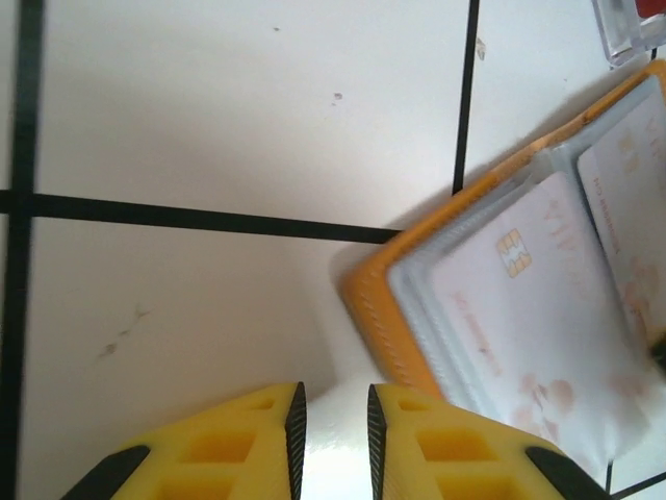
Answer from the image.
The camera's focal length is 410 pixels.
> Which direction and how far sideways to align the fingertips with the white credit card seen at (526, 292)? Roughly is fine.
right 5cm
> How far away along the pointing direction is the white credit card seen at (526, 292) from the gripper fingertips? Roughly is fine.
3cm
